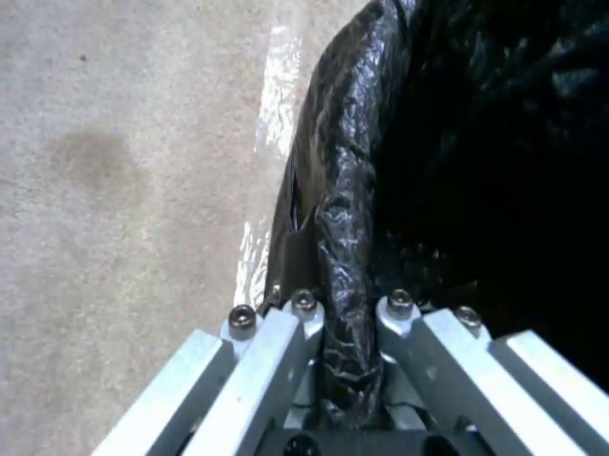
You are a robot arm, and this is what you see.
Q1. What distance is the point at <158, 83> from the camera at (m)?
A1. 0.363 m

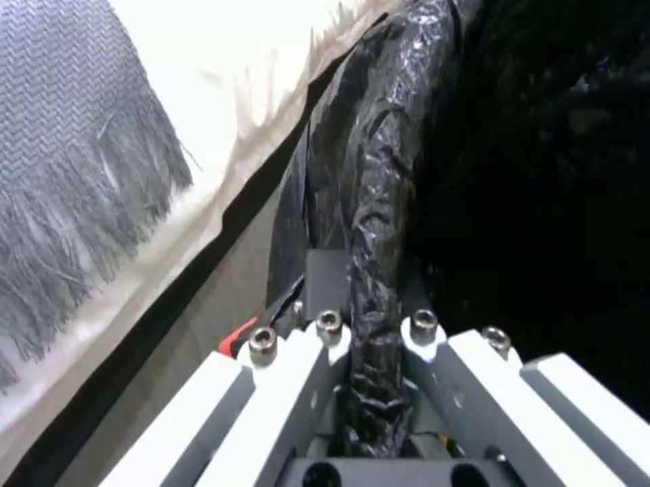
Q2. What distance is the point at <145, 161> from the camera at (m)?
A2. 0.360 m

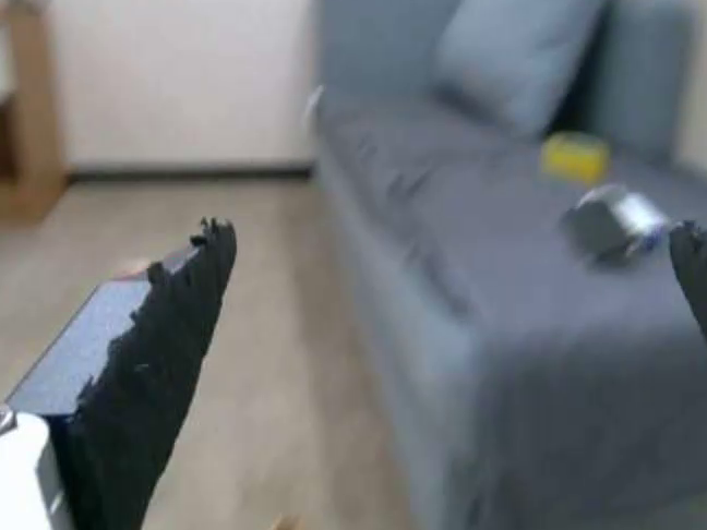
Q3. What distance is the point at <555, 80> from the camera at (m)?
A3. 1.219 m

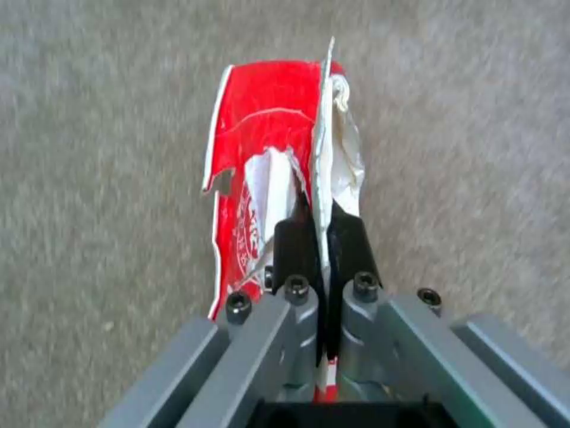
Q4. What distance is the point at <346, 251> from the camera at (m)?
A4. 0.105 m

